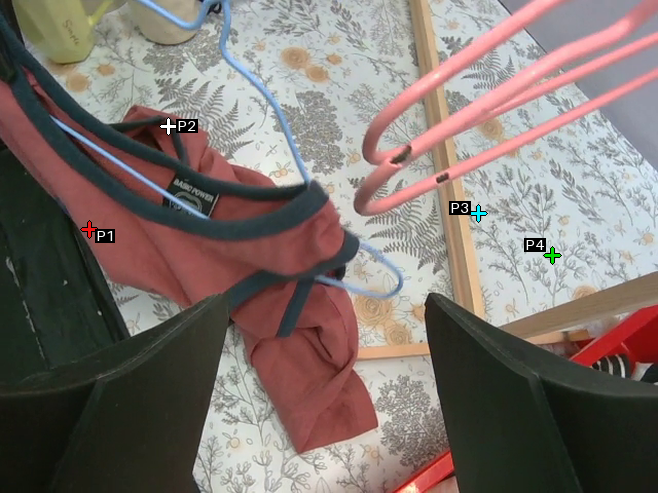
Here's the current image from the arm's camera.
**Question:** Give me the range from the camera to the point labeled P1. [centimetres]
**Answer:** 32.3

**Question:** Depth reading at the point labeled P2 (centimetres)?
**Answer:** 45.8

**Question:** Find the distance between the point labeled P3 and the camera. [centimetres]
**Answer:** 50.7

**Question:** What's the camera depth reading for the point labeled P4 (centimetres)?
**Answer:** 49.8

